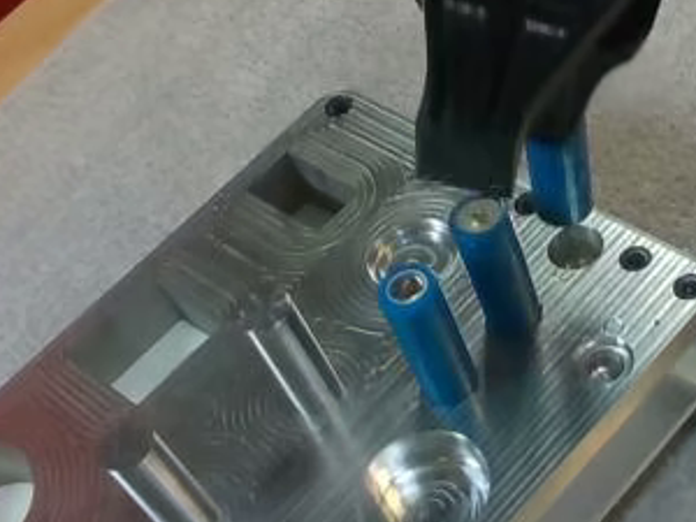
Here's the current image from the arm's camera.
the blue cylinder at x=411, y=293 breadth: 18 mm
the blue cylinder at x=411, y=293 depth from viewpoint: 396 mm
